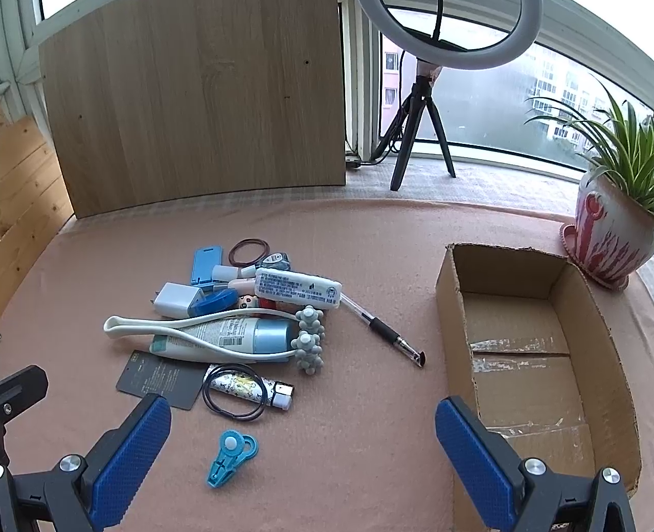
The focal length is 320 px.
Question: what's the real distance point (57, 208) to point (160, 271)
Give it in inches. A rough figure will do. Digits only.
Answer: 16

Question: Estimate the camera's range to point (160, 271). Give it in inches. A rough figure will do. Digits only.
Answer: 15

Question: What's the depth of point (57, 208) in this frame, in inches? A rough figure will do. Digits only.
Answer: 19

